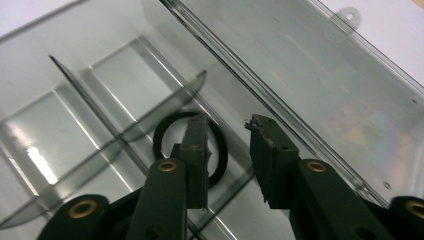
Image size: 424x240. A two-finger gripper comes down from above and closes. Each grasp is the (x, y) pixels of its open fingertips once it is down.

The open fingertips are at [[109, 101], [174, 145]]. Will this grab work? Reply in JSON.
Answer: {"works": true}

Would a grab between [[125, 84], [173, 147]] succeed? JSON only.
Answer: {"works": true}

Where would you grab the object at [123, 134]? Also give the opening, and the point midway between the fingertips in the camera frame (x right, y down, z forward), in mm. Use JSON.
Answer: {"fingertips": [[130, 107], [157, 135]], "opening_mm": 25, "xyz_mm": [-42, 1, 133]}

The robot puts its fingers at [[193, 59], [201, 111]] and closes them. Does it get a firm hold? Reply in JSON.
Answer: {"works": true}

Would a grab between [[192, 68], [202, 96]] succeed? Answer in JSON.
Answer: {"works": true}

